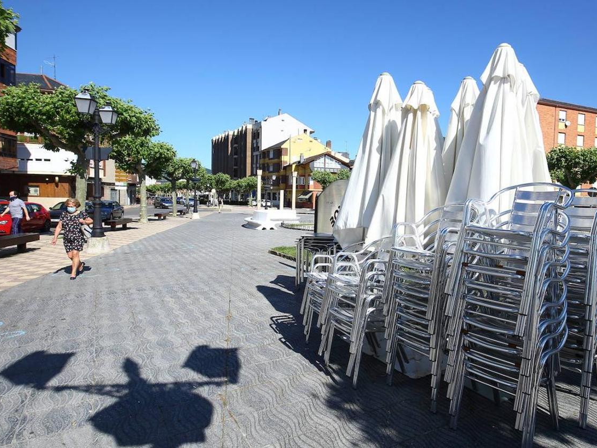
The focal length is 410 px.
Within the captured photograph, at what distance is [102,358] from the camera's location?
4027 mm

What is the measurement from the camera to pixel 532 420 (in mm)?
2529

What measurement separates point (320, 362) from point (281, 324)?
1.28m

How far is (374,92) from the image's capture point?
575 cm

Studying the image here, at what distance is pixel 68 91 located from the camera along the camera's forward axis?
1497 cm

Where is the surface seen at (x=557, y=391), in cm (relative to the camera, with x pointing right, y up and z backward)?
(212, -137, -340)

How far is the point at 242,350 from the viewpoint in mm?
4325

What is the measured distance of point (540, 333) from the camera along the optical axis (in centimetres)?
254

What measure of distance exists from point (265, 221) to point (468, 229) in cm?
1886

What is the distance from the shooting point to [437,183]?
15.5ft

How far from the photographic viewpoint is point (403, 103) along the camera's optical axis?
16.6 feet

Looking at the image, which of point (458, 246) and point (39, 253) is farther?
point (39, 253)

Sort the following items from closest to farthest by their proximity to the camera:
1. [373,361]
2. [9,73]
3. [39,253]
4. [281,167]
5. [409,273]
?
[409,273] → [373,361] → [39,253] → [9,73] → [281,167]

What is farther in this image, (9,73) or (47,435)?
(9,73)

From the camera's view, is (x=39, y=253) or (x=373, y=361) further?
(x=39, y=253)

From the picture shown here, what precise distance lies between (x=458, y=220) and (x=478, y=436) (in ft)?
5.55

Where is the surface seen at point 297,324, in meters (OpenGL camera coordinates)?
(-0.02, -1.27, -5.23)

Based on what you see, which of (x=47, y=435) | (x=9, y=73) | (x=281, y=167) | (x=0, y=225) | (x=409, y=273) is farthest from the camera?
(x=281, y=167)

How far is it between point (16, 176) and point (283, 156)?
147 feet

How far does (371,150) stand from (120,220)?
1716 centimetres

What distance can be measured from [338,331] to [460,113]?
9.72ft

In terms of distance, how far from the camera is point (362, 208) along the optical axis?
17.9 feet

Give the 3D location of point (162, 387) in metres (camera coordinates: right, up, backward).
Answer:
(-1.13, -1.36, -3.45)
